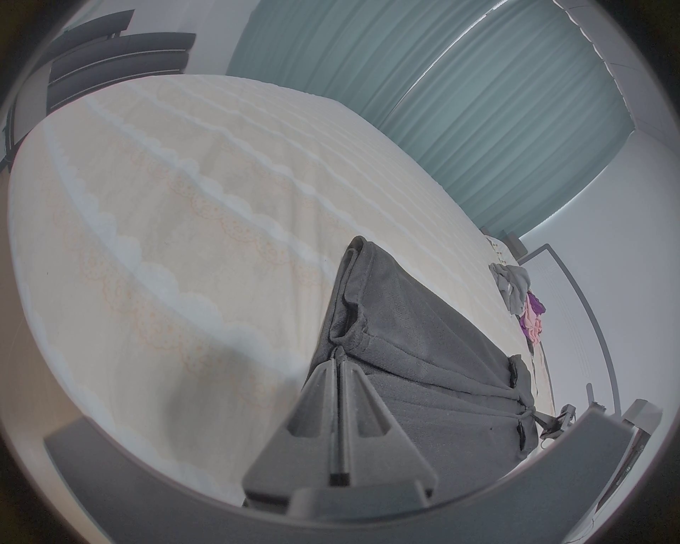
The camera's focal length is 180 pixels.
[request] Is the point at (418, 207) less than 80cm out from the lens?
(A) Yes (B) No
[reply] A
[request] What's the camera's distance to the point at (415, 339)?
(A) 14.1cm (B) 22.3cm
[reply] A
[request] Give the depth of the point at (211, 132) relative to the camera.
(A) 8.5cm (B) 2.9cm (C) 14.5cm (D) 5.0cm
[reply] C
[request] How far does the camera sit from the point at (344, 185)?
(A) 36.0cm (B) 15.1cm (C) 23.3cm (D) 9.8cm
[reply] C
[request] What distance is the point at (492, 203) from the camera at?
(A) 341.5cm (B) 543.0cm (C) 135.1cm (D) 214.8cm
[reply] C
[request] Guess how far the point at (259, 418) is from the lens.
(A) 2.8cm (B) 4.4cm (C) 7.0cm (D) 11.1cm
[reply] C
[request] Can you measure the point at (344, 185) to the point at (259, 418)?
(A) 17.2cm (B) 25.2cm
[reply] B
